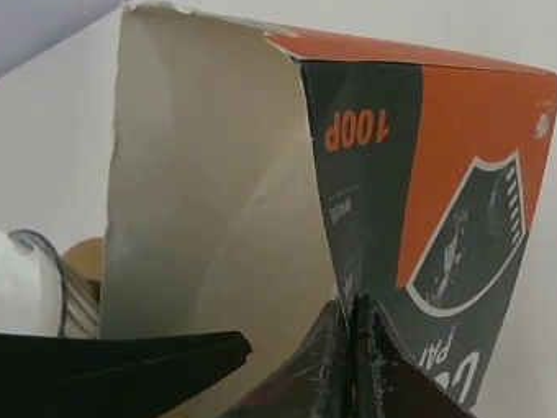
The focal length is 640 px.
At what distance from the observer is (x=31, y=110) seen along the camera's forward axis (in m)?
0.769

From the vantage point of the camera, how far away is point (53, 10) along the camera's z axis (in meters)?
0.726

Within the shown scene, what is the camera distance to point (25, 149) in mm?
759

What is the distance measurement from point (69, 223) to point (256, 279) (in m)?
0.529

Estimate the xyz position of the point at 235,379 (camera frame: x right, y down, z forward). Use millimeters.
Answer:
(-12, 49, 188)

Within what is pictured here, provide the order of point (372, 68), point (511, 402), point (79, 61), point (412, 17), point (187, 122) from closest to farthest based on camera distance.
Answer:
point (372, 68) → point (187, 122) → point (511, 402) → point (412, 17) → point (79, 61)

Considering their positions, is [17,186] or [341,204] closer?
[341,204]

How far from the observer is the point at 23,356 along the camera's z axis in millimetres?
138

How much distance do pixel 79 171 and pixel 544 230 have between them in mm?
481

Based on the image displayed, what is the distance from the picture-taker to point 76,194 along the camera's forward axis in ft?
2.235

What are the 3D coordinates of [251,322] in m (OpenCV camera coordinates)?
(-0.007, 0.033, 0.188)

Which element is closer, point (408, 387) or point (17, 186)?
point (408, 387)

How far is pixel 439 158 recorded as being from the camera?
16.4cm

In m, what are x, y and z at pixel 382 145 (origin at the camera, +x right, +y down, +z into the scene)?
(0.024, -0.014, 0.144)

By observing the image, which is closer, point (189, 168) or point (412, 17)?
point (189, 168)

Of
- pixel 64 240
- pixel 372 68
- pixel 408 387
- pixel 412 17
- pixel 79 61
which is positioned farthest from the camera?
pixel 79 61

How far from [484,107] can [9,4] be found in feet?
2.165

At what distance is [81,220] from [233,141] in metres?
0.523

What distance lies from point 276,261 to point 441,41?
32.6 centimetres

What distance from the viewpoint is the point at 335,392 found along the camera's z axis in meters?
0.091

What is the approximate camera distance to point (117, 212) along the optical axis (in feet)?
0.551

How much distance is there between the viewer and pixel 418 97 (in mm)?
149
